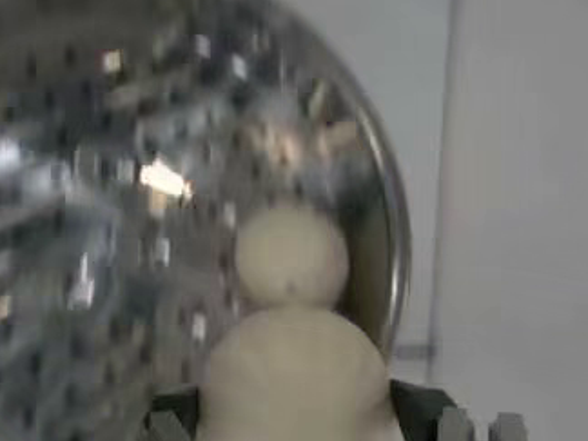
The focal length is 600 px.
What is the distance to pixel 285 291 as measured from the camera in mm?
372

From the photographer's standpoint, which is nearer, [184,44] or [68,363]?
[68,363]

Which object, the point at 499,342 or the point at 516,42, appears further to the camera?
the point at 516,42

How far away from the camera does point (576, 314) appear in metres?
0.50

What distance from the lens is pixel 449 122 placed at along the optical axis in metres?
0.71

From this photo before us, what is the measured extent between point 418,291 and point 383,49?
27.5cm

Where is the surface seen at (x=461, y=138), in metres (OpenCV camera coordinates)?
(0.189, -0.091, 0.693)

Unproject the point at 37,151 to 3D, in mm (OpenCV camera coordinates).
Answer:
(-151, -40, 351)

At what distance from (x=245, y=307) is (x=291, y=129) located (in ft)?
0.41

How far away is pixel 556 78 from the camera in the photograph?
23.55 inches

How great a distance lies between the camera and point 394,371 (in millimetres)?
612

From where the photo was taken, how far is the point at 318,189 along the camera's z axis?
0.43m

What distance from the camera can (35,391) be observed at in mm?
319

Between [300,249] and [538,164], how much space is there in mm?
318

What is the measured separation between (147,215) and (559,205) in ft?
1.23

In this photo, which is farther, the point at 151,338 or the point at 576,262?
the point at 576,262

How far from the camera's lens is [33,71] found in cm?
36.2

